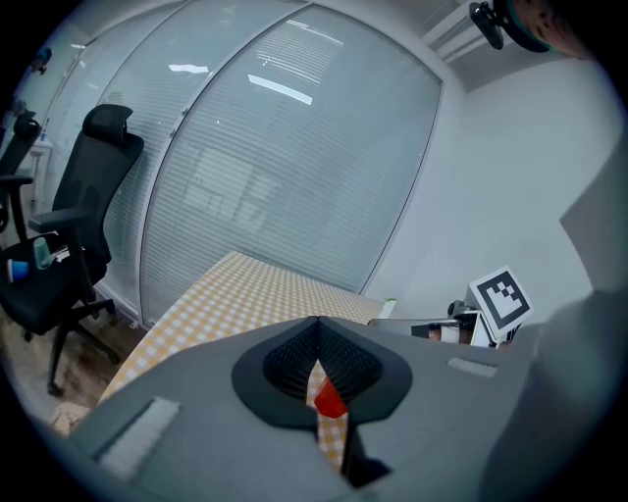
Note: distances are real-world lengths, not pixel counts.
Based on this photo, what's the distance between pixel (264, 296) and pixel (213, 195)? Roughly is fine. -> 45 centimetres
So how far away from us is pixel (264, 296) in this picture? Roughly is fine. -> 33 centimetres
how far is pixel (322, 273) from pixel (241, 257) in real life
Roughly is fine. -> 34 centimetres
How far back from the lens is pixel (226, 261)? Roughly is fine. -> 39 centimetres
How far is it from pixel (226, 261) over to pixel (201, 256)? Roughly is fine. -> 24 centimetres
How far off is pixel (241, 257) from whoever took this picture? Roughly is fine. -> 47 centimetres
